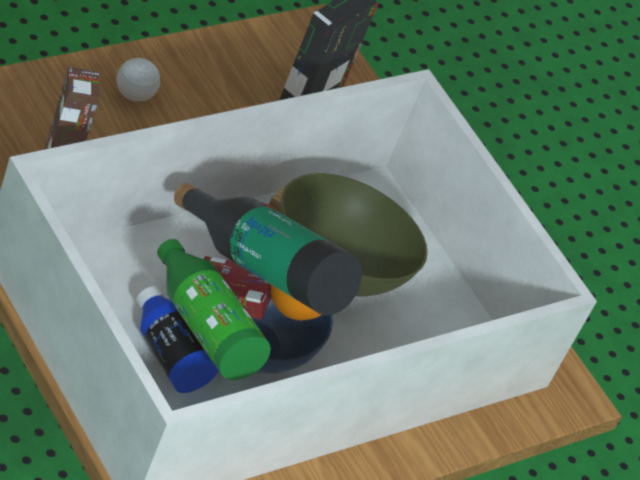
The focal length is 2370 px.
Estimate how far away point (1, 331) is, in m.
4.010
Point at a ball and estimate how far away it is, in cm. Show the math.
Position in the image: (138, 79)
Edge pixels: (138, 58), (138, 101)
Apparent span = 101 − 58 = 43 px
Real span ≈ 5.6 cm
Distance = focal length × real span / apparent span = 2370 × 5.6 / 43 = 308.7 cm
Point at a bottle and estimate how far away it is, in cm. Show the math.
Position in the image: (213, 313)
Edge pixels: (187, 322), (231, 292)
Apparent span = √((231 − 187)² + (322 − 292)²) = 53 px
Real span ≈ 6.0 cm
Distance = focal length × real span / apparent span = 2370 × 6.0 / 53 = 268.3 cm
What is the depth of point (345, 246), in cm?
298.2
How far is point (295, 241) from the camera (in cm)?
266.2
